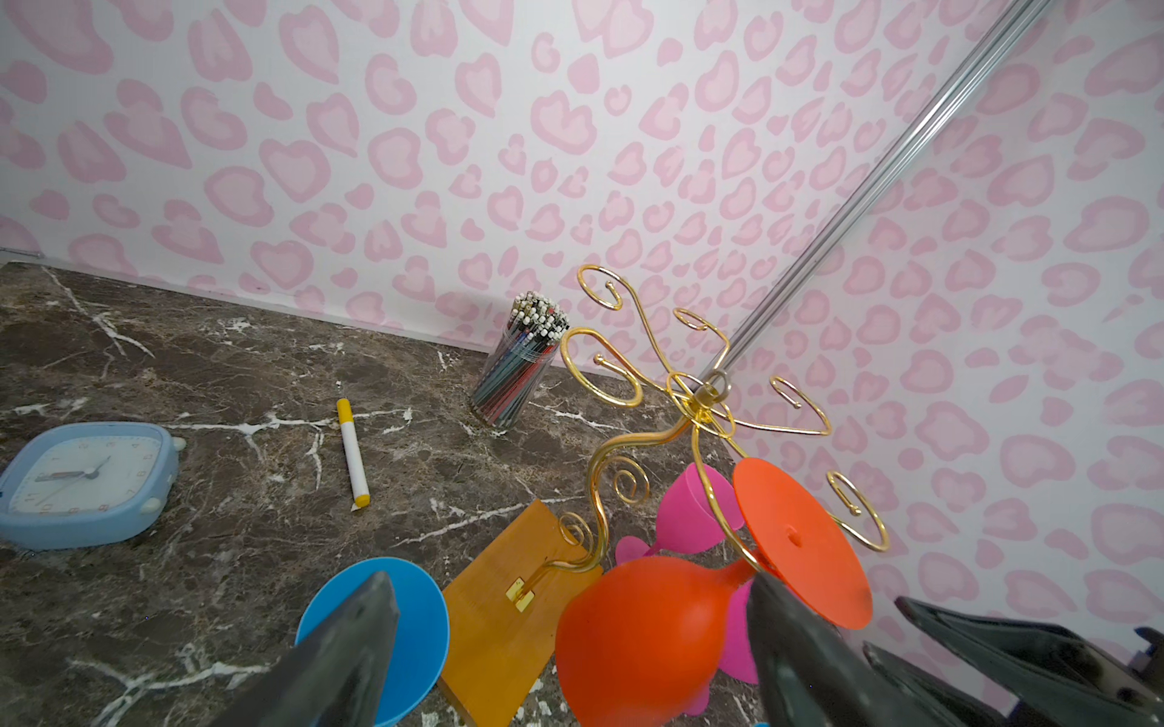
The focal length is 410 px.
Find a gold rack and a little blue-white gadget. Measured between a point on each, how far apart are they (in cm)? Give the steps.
Gold rack: at (705, 415), depth ≈ 27.9 cm
Little blue-white gadget: at (86, 480), depth ≈ 32.4 cm
Gap in the image plane ≈ 48.1 cm
Depth gap = 32.4 − 27.9 = 4.5 cm
Distance = √(gap in the image plane² + depth gap²) = √(48.1² + 4.5²) = 48.3 cm
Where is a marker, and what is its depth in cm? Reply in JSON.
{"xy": [361, 495], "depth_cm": 44.1}
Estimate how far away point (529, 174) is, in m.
0.602
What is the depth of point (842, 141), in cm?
71.8
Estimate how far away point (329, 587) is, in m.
0.244
